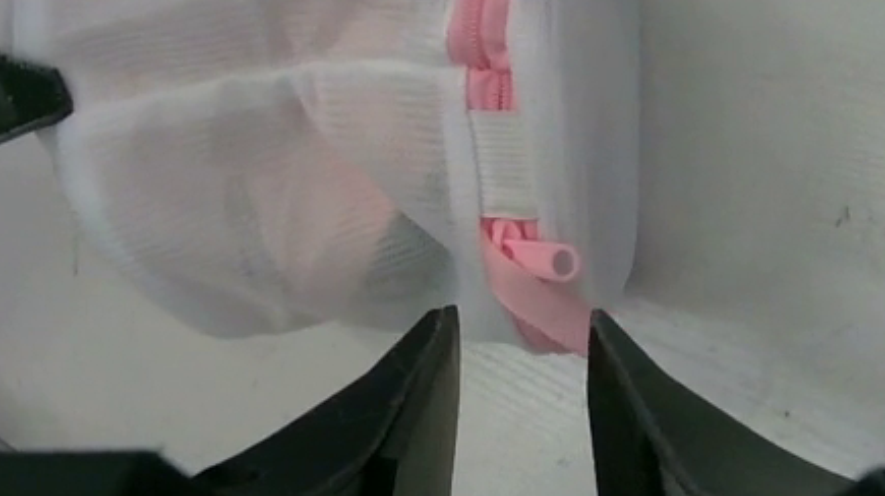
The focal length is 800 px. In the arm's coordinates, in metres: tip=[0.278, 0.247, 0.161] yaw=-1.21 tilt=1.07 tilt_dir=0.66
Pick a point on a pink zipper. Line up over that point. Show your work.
Pink zipper: at (529, 269)
Spot straight below the gripper: (722, 307)
Gap right in the picture ≈ -0.009 m
Gap up in the picture ≈ 0.009 m
Picture right, in the arm's axes = (cos(yaw), sin(yaw)) = (cos(-1.21), sin(-1.21)) = (0.353, -0.936)
Picture up, in the arm's axes = (-sin(yaw), cos(yaw)) = (0.936, 0.353)
Move = gap right × picture right + gap up × picture up = -0.009 × (0.353, -0.936) + 0.009 × (0.936, 0.353) = (0.005, 0.012) m
New position = tip + move = (0.278, 0.247) + (0.005, 0.012) = (0.283, 0.259) m
Distance to move = √(0.005² + 0.012²) = 0.013 m
Lined up to begin with (within 0.02 m)? 0.013 < 0.02, so yes
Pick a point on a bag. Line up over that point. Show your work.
Bag: at (342, 39)
Spot straight below the gripper: (722, 307)
Gap right in the picture ≈ -0.055 m
Gap up in the picture ≈ 0.064 m
Picture right, in the arm's axes = (cos(yaw), sin(yaw)) = (cos(-1.21), sin(-1.21)) = (0.353, -0.936)
Picture up, in the arm's axes = (-sin(yaw), cos(yaw)) = (0.936, 0.353)
Move = gap right × picture right + gap up × picture up = -0.055 × (0.353, -0.936) + 0.064 × (0.936, 0.353) = (0.040, 0.074) m
New position = tip + move = (0.278, 0.247) + (0.040, 0.074) = (0.318, 0.321) m
Distance to move = √(0.040² + 0.074²) = 0.084 m
Lined up to begin with (within 0.02 m)? 0.084 ≥ 0.02, so no
